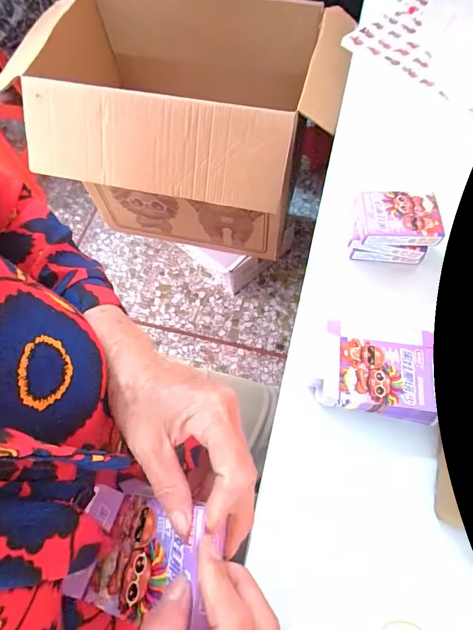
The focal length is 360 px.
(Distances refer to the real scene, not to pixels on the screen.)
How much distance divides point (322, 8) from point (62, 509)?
0.925 metres

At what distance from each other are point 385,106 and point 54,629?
0.755 m

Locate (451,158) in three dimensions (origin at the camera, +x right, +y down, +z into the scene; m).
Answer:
(0.340, -0.247, 0.572)

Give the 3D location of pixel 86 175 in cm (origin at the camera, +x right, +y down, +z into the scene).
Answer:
(-30.0, -27.8, 72.5)

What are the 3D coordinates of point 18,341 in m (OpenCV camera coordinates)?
(-0.107, 0.013, 0.178)

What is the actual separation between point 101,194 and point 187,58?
397 mm

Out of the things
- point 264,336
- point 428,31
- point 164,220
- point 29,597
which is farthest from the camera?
point 264,336

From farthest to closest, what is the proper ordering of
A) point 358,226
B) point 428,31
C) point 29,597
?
point 428,31
point 358,226
point 29,597

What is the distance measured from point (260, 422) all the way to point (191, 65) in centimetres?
86.9

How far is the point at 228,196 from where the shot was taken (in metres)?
0.691

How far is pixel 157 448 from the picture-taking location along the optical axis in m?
0.211

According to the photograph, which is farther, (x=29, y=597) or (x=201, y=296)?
(x=201, y=296)

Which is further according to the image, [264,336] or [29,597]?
[264,336]

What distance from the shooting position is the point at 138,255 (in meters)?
1.221

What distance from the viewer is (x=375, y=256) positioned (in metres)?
0.465

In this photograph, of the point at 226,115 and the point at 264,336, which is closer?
the point at 226,115

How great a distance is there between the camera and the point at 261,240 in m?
0.973

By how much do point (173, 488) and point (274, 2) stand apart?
2.903ft

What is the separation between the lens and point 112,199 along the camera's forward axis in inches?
37.44

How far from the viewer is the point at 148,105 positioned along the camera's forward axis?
0.636m

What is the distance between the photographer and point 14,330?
0.584 feet

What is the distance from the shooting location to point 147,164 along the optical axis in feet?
2.258

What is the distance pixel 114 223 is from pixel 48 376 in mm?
959
